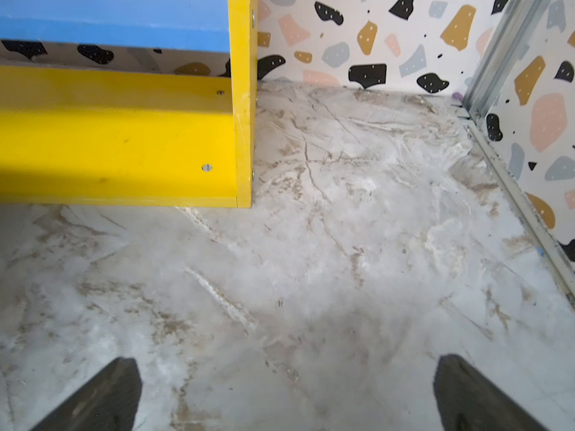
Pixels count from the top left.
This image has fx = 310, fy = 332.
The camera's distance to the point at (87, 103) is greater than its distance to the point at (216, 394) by 15 centimeters.
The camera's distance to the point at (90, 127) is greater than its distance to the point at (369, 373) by 11 centimeters.
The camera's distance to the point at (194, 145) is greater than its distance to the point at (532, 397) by 11 centimeters.
